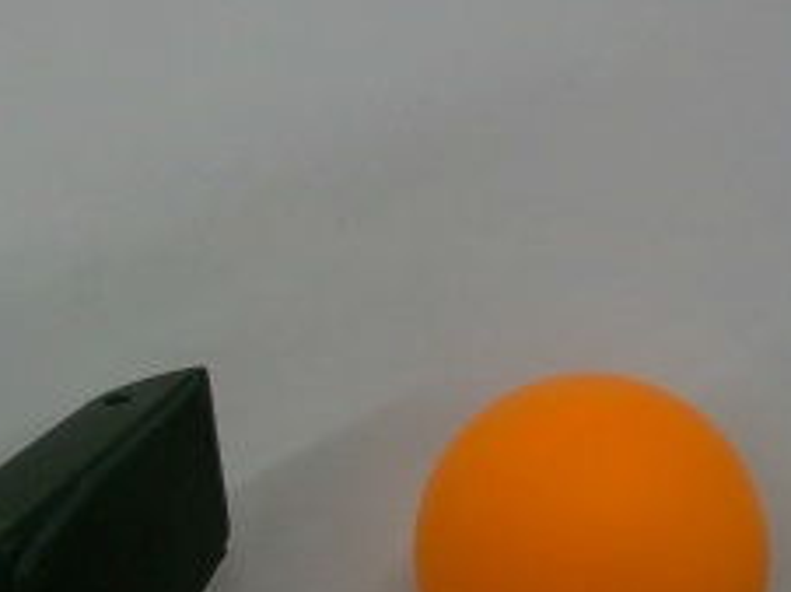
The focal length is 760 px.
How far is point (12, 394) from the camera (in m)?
0.110
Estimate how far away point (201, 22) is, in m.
0.151
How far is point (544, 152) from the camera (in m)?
0.145
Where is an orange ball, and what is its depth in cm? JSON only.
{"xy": [593, 551], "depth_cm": 7.4}
